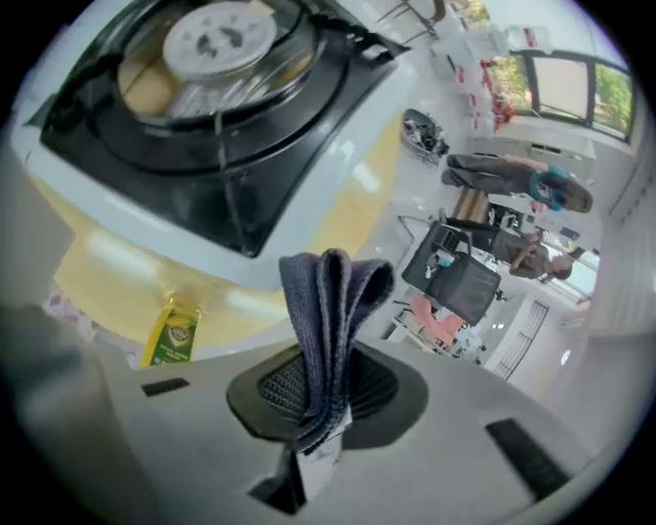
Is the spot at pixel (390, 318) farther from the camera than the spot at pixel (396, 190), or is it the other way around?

the spot at pixel (390, 318)

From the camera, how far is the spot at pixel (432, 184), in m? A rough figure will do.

1.4 m

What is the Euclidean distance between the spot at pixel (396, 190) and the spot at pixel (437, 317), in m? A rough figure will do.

1.6 m

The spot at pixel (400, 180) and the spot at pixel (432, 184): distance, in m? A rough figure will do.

0.6 m

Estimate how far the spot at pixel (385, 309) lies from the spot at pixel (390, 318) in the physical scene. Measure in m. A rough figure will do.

0.3 m

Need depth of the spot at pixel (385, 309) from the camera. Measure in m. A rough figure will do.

1.9 m

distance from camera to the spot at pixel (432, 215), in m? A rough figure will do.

1.6 m

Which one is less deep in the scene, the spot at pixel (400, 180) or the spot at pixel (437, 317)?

the spot at pixel (400, 180)

